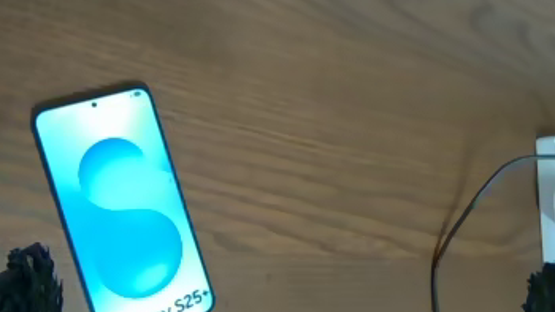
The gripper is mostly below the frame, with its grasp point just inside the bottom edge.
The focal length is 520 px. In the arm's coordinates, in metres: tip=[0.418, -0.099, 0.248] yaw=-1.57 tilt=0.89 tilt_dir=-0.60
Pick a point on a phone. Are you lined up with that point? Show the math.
Phone: at (110, 171)
Spot straight below the gripper: (38, 256)
Gap right in the picture ≈ 0.034 m
Gap up in the picture ≈ 0.051 m
Picture right, in the arm's axes = (cos(yaw), sin(yaw)) = (cos(-1.57), sin(-1.57)) = (0.001, -1.000)
Picture up, in the arm's axes = (-sin(yaw), cos(yaw)) = (1.000, 0.001)
Move = gap right * picture right + gap up * picture up = 0.034 * (0.001, -1.000) + 0.051 * (1.000, 0.001) = (0.051, -0.034) m
Target = tip + move = (0.418, -0.099) + (0.051, -0.034) = (0.469, -0.133) m
Length of the move = sqrt(0.051^2 + (-0.034)^2) = 0.061 m
Lined up (within 0.02 m)? 0.061 >= 0.02, so no
